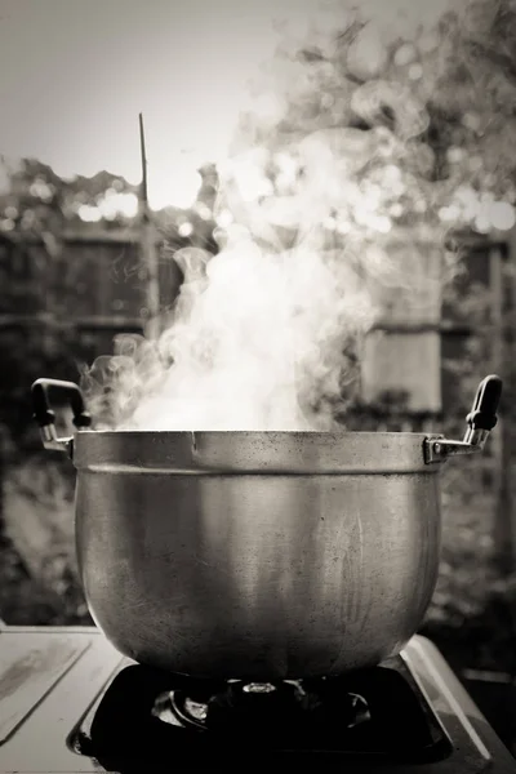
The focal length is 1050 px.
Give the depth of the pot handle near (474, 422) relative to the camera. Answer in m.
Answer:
0.92 meters
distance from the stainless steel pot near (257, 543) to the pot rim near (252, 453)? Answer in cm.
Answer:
7 centimeters
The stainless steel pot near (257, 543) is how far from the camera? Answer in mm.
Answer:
819 millimeters
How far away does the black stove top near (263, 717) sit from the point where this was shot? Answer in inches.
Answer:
35 inches
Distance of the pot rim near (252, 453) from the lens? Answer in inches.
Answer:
32 inches
